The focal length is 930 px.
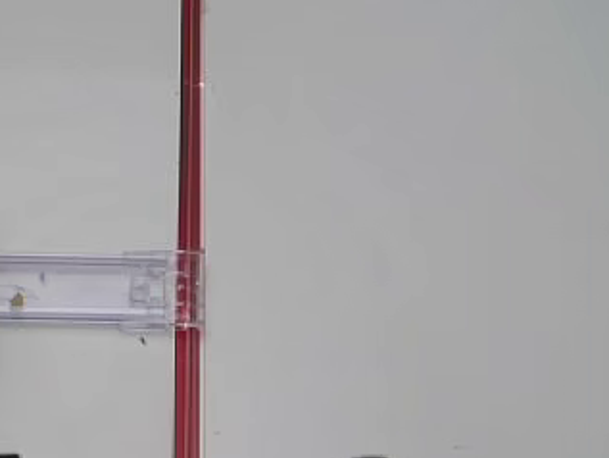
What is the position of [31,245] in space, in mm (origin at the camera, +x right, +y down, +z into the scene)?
(-122, 7, 411)

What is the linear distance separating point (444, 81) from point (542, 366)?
0.565ft

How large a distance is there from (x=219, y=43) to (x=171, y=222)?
0.127 metres

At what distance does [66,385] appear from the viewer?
1.214 feet

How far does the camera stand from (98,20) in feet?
1.676

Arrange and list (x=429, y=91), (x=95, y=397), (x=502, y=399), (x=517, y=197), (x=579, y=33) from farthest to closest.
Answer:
(x=579, y=33)
(x=429, y=91)
(x=517, y=197)
(x=502, y=399)
(x=95, y=397)

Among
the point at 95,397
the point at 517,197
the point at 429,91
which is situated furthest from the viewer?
the point at 429,91

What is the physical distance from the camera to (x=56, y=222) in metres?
0.421

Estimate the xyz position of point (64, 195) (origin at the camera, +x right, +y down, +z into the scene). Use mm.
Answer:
(-112, -16, 431)

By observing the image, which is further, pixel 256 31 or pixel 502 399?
pixel 256 31

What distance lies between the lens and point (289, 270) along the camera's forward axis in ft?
1.381

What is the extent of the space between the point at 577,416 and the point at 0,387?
23.3 cm

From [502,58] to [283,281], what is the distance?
0.640ft

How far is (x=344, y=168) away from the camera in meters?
0.463

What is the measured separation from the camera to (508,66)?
523 mm

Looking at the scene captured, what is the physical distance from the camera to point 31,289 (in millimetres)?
396

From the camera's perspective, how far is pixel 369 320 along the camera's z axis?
41.0 centimetres

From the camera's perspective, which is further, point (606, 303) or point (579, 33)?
point (579, 33)

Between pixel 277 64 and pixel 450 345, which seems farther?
pixel 277 64

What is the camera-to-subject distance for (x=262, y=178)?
45.3 centimetres

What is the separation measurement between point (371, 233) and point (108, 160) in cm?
13.1

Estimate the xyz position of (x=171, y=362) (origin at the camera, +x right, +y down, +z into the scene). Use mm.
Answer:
(-55, 55, 384)

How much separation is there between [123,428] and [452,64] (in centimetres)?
27.2
